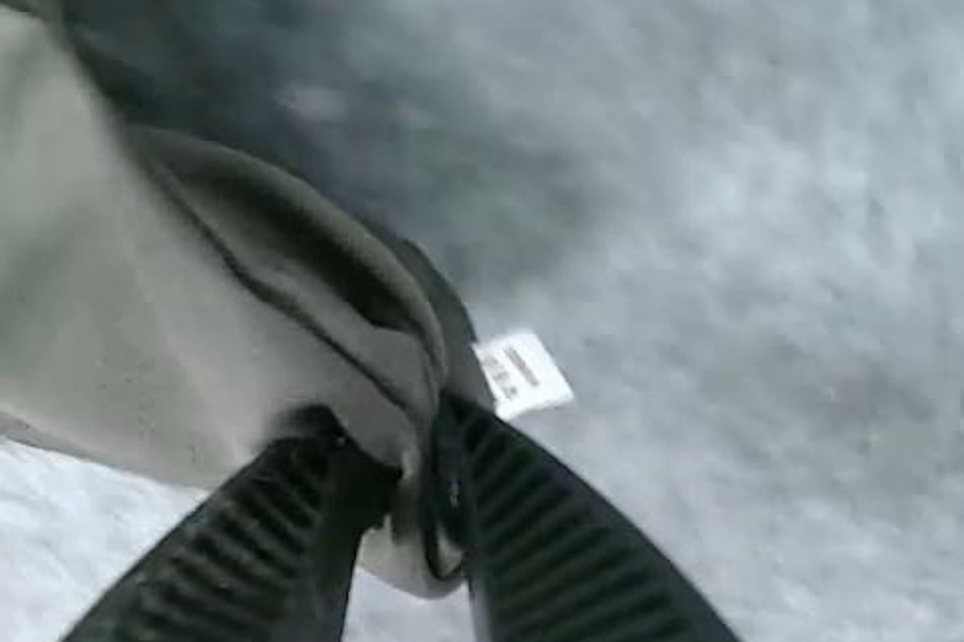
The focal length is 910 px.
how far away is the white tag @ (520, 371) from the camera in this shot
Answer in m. About 0.20 metres
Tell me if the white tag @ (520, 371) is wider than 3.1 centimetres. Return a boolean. False
